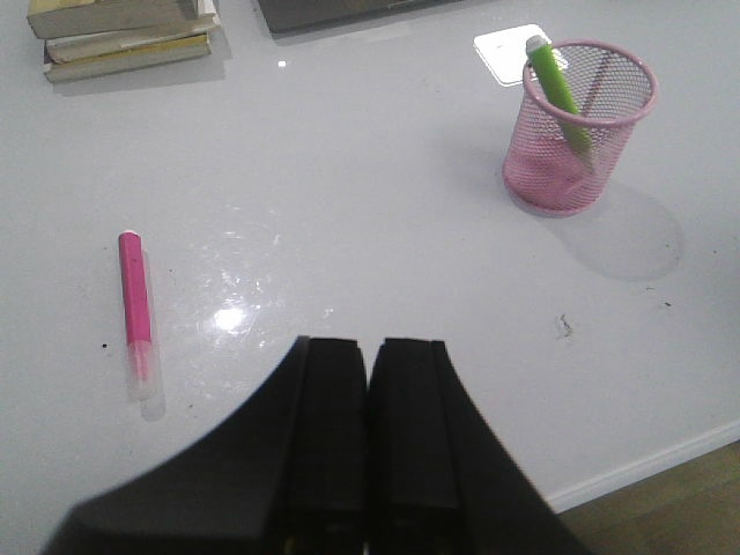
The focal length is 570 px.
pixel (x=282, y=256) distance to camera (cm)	42.4
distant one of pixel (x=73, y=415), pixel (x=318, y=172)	pixel (x=318, y=172)
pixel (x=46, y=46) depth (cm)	52.0
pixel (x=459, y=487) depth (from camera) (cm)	7.5
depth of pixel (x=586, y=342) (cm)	38.2
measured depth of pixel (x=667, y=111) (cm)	51.1
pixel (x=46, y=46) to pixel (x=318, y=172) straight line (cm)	28.1
